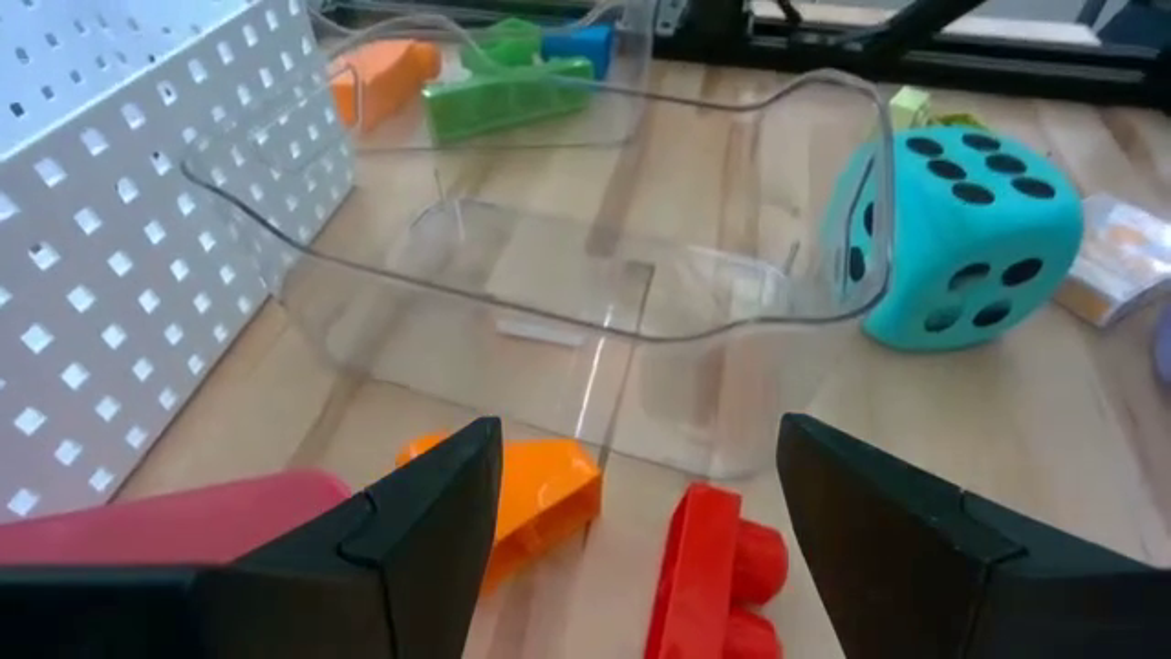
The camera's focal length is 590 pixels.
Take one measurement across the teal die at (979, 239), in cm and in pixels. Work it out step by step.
Real size ≈ 10.0 cm
Edge pixels: (961, 346), (997, 135)
Apparent size = √((997 - 961)² + (346 - 135)²) = 214 px
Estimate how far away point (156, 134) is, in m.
0.24
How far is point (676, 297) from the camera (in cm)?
32.0
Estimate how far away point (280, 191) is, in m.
0.31
